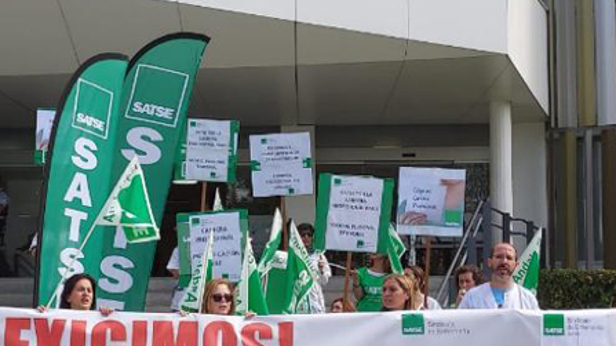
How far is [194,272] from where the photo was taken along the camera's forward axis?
1016cm

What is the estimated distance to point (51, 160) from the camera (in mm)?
9340

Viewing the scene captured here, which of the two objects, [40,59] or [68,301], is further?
[40,59]

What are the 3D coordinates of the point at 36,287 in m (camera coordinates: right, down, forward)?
(-2.00, 0.84, 8.92)

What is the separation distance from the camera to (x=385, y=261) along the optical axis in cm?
1427

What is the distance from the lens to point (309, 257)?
36.7 feet

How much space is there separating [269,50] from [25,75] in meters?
3.17

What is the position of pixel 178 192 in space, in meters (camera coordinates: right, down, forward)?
(-2.22, 0.33, 21.00)

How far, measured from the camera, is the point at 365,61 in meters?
15.4

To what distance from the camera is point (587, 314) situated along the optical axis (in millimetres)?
7490

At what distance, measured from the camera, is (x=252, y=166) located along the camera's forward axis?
1249 centimetres

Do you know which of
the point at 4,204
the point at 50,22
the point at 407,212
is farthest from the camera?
the point at 4,204

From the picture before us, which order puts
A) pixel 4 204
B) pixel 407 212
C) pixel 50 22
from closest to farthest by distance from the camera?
pixel 407 212, pixel 50 22, pixel 4 204

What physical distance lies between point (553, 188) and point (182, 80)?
9646 millimetres

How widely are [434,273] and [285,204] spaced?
107 inches

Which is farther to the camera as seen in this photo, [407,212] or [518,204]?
[518,204]

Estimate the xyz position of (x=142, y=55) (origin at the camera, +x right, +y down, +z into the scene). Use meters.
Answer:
(-1.39, -0.99, 10.35)

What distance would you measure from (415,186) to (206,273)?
3.52m

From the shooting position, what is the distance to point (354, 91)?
17.2 meters

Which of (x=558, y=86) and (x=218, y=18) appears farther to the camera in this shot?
(x=558, y=86)

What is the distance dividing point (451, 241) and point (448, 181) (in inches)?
327

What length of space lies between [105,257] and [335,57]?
21.2 feet

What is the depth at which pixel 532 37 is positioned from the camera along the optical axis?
17097mm
